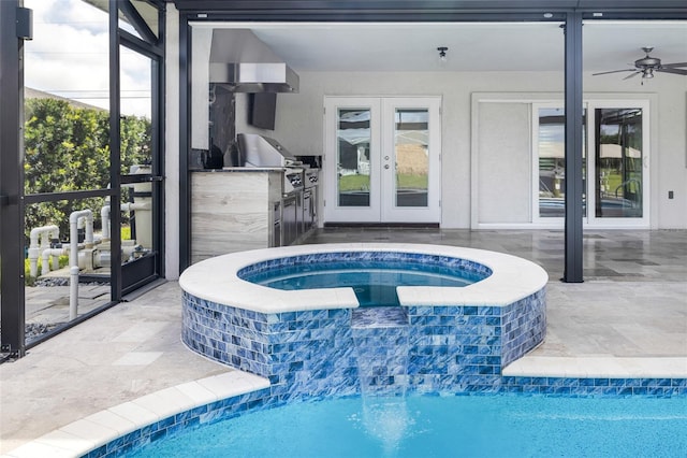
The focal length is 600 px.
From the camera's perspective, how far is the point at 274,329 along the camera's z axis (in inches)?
105

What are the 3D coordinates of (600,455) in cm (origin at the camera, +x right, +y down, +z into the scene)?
(96, 85, 224)

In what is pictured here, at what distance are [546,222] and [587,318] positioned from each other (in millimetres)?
6322

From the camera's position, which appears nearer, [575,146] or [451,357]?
[451,357]

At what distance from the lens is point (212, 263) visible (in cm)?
390

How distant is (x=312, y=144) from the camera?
32.0 ft

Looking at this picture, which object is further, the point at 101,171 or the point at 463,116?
the point at 463,116

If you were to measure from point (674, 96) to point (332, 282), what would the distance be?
308 inches

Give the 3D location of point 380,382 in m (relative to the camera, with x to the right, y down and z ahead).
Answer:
(0.17, 0.71, 2.78)

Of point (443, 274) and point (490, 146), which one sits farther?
point (490, 146)

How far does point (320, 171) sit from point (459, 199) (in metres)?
2.31

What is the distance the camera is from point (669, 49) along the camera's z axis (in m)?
7.70

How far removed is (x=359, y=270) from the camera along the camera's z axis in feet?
15.7

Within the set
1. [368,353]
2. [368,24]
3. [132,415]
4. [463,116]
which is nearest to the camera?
[132,415]

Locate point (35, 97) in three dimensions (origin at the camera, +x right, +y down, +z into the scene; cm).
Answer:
(-199, -85, 386)

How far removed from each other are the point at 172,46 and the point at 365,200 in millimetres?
5140

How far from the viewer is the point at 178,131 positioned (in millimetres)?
5223

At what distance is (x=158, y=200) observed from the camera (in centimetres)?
518

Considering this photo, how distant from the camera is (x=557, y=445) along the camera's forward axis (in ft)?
7.57

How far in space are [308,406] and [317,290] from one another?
0.56m

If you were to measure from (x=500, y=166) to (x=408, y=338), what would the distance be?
7.47 meters

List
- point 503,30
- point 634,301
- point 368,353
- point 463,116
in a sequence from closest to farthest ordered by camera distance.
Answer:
point 368,353 < point 634,301 < point 503,30 < point 463,116

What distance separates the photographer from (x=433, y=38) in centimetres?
704
